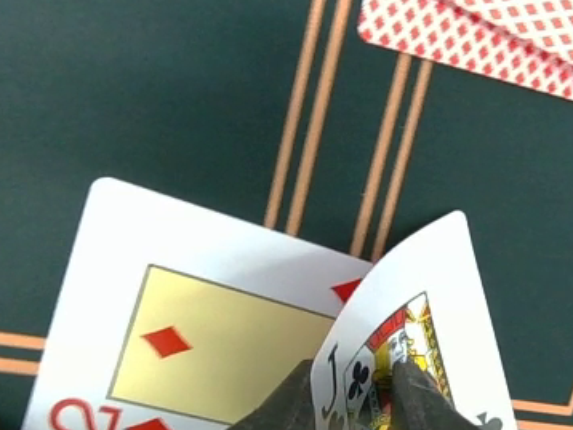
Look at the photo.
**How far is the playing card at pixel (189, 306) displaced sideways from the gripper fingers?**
Left: 1.4 in

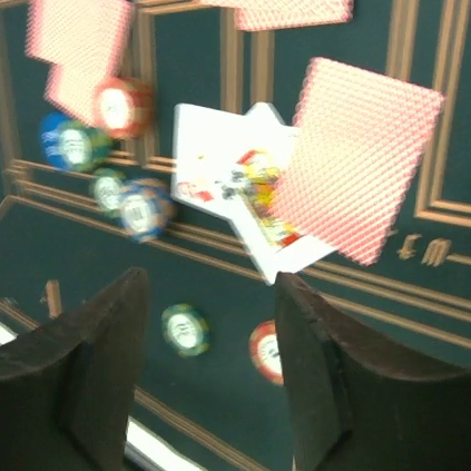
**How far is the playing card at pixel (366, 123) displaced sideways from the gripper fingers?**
Right: 2.8 in

